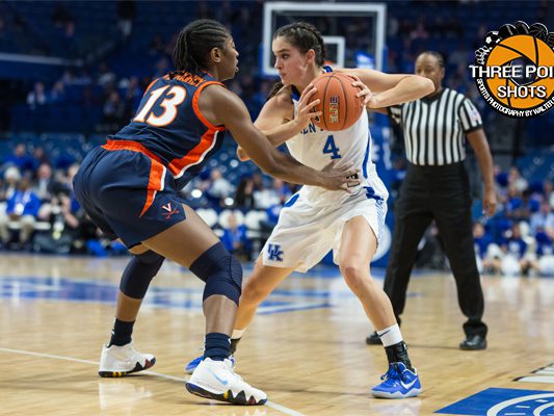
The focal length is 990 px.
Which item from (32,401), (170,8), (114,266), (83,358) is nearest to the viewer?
(32,401)

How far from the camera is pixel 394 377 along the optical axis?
206 inches

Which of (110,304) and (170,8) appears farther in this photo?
(170,8)

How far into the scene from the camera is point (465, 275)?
7576mm

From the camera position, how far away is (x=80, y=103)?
87.5 ft

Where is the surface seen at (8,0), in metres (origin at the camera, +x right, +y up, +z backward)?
(-7.61, 5.89, -28.30)

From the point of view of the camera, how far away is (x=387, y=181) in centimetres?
1665

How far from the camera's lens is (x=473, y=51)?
23330 millimetres

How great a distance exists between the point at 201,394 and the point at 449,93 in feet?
12.2

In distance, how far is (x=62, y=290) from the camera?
38.3 feet

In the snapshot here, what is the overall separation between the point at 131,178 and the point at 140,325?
3.59 metres

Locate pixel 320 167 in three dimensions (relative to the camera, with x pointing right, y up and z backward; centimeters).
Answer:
(26, 24, -588)

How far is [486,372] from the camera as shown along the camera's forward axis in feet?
20.1

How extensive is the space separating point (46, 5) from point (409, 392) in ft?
85.4

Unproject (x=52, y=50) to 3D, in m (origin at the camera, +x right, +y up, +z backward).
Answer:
(-6.34, 4.45, -28.14)

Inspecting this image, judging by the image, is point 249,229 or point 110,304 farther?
point 249,229

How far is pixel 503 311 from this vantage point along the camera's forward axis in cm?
1029

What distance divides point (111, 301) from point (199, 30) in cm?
587

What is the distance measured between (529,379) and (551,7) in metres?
19.1

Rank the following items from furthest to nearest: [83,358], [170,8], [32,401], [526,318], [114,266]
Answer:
[170,8], [114,266], [526,318], [83,358], [32,401]

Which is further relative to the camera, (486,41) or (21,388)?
(486,41)

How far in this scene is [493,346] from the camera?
7.47 m

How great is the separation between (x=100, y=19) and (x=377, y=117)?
13768 mm
